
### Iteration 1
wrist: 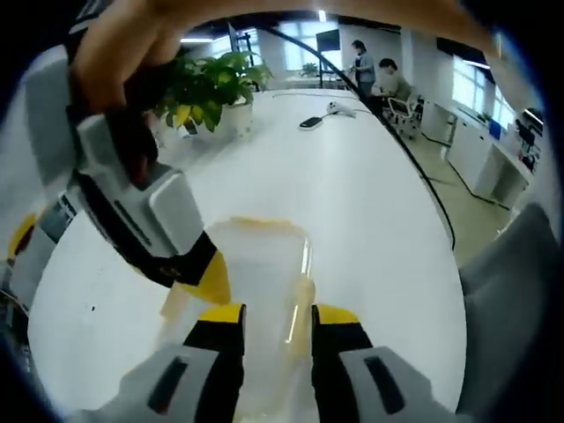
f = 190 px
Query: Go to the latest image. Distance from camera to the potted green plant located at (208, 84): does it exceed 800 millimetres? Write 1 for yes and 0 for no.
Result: 0
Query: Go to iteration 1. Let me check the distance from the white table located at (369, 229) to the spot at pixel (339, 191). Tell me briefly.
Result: I get 95 millimetres.

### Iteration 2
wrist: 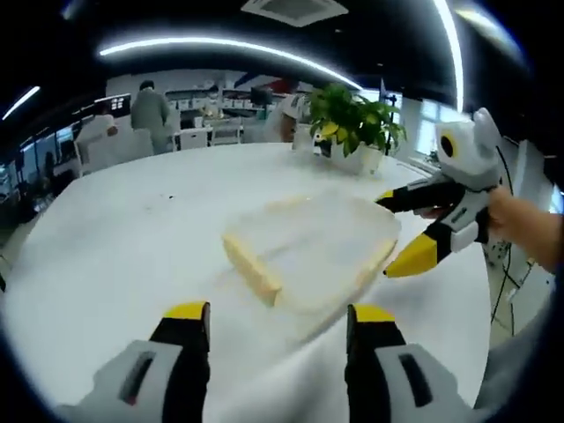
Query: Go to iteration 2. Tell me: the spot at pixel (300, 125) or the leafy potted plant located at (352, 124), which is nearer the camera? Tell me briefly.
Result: The closer one is the leafy potted plant located at (352, 124).
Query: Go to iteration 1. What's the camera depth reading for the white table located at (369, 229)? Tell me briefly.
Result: Roughly 253 millimetres.
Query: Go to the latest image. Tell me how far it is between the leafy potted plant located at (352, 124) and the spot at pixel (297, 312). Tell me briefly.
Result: I get 564 millimetres.
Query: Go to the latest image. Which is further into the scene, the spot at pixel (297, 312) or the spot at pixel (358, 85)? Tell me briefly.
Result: The farther one is the spot at pixel (358, 85).
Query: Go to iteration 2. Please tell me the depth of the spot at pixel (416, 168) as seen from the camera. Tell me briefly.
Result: It's roughly 1225 millimetres from the lens.
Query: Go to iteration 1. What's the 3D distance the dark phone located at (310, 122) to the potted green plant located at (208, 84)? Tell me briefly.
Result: They're about 353 millimetres apart.
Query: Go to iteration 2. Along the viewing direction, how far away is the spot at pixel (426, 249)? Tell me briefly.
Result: Estimated at 110 millimetres.
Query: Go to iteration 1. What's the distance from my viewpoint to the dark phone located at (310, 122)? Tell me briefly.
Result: Estimated at 563 millimetres.
